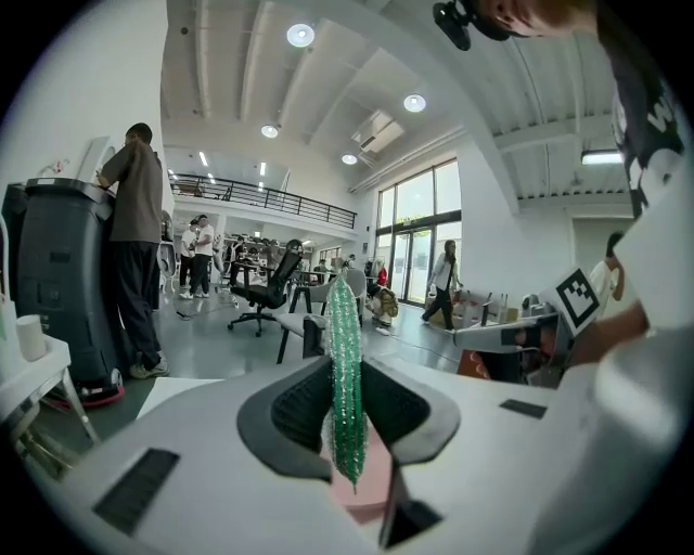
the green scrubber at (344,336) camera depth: 0.1 meters
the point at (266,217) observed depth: 4.6 meters
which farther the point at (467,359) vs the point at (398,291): the point at (398,291)
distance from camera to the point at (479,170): 2.6 meters
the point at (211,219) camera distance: 3.8 meters
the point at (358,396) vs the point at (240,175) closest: the point at (358,396)
